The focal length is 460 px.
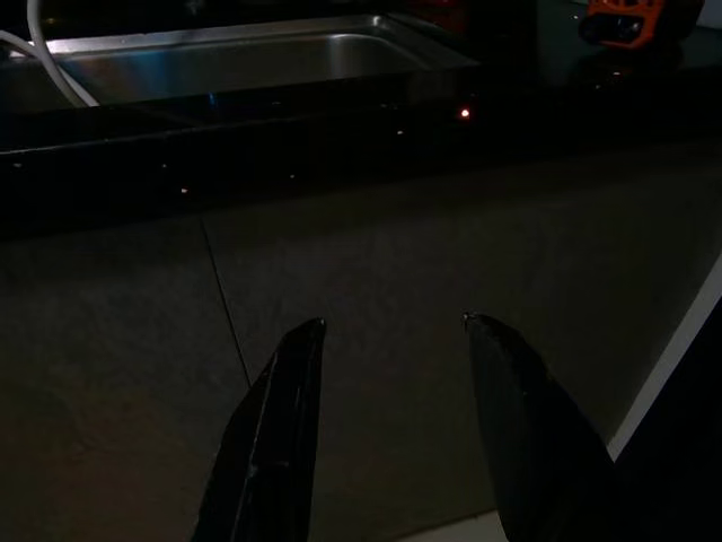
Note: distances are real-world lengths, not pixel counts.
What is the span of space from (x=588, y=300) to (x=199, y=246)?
0.41 m

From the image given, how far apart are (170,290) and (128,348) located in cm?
7.1

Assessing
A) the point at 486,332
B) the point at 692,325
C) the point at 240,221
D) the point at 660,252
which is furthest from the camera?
the point at 692,325

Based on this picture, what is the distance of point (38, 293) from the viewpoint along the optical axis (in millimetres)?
331

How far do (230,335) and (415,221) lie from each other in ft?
0.62

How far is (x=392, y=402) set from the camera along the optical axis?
523mm

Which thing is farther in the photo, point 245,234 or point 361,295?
point 361,295

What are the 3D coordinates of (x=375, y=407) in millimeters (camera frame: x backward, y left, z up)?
(-521, -18, -164)

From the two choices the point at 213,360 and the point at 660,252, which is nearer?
the point at 213,360

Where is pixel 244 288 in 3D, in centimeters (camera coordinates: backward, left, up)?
(-37.7, 9.4, -2.2)

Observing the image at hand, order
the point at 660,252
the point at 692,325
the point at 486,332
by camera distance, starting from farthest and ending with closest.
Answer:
the point at 692,325 > the point at 660,252 > the point at 486,332

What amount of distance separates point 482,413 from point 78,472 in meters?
0.51

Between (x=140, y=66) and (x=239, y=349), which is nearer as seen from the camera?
(x=239, y=349)

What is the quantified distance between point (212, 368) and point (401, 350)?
0.18 meters

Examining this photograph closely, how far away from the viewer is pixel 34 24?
454 millimetres

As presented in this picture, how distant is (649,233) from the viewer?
46.3 centimetres

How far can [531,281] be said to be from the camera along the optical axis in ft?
1.51

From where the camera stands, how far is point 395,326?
45.1 centimetres

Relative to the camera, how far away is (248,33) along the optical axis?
65.4 cm

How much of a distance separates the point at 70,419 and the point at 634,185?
554mm

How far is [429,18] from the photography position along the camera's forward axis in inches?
23.85

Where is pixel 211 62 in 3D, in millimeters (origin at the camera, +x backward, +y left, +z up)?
(-648, 207, 280)

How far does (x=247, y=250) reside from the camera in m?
0.35
